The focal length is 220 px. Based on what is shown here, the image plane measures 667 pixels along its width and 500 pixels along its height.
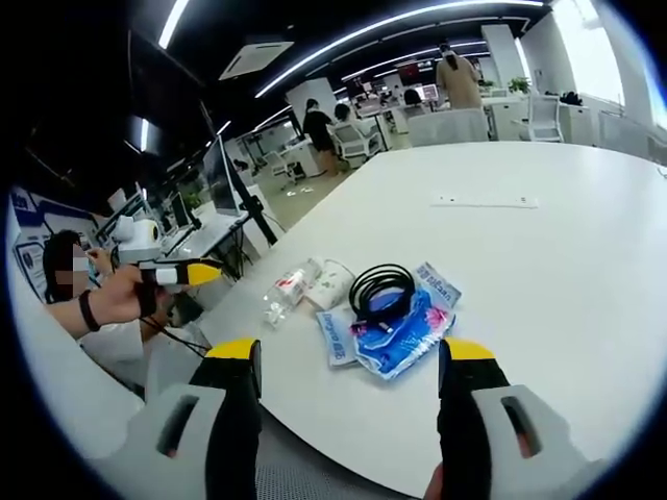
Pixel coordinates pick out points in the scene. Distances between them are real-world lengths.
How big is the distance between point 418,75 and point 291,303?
355.5 cm

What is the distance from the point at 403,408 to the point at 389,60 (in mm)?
5722

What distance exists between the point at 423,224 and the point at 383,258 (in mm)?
136

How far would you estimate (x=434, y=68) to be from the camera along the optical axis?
2.279 m

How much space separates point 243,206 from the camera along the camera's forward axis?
2.424 ft

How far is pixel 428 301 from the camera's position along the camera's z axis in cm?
28.4

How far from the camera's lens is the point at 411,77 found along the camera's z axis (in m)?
2.505

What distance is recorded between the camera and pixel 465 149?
79.5 cm

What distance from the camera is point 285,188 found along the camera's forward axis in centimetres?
461.9

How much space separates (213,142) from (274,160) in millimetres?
4455

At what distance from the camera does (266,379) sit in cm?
30.0

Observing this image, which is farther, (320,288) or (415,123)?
(415,123)

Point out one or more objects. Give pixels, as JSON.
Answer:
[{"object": "coiled black cable", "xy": [381, 289]}]

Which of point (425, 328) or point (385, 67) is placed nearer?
point (425, 328)

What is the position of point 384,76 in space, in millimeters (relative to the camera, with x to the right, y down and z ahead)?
(940, -3844, 3916)

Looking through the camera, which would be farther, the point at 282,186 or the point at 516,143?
the point at 282,186

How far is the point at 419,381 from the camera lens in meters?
0.225

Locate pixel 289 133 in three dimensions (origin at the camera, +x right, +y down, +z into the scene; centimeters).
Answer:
(-129.8, -266.8, 474.7)
